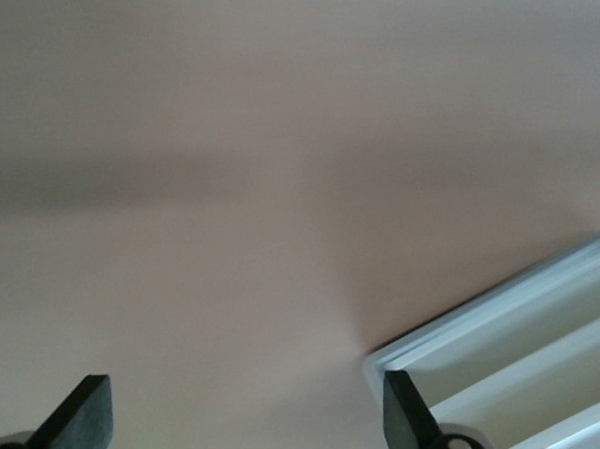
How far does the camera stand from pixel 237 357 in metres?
0.457

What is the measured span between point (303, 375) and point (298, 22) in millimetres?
350

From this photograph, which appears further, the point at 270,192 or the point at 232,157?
the point at 270,192

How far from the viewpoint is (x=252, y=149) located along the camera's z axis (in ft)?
1.125

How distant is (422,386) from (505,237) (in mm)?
165

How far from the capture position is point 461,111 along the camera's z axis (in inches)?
14.34

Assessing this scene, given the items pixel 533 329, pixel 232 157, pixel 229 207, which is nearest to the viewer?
pixel 232 157

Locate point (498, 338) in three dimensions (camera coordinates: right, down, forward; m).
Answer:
(0.195, 0.113, 0.469)

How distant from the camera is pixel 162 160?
332 mm

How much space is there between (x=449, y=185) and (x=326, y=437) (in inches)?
13.66

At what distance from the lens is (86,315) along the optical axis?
1.282 feet

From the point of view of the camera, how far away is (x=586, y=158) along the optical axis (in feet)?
1.367

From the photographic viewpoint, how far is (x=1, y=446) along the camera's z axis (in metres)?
0.105

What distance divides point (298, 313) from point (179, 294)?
0.114m

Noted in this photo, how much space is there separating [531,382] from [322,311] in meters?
0.193

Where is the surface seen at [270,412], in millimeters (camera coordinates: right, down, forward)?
(-33, 207, 514)

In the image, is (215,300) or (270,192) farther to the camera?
(215,300)

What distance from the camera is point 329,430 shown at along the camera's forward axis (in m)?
0.556

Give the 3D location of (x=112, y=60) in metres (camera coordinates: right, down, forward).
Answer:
(-0.121, -0.106, 0.289)

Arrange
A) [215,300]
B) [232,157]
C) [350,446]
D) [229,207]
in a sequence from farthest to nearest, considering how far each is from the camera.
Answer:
[350,446]
[215,300]
[229,207]
[232,157]

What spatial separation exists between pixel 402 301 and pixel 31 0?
39.1 cm

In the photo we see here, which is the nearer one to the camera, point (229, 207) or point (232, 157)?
point (232, 157)

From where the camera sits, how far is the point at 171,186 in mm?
344
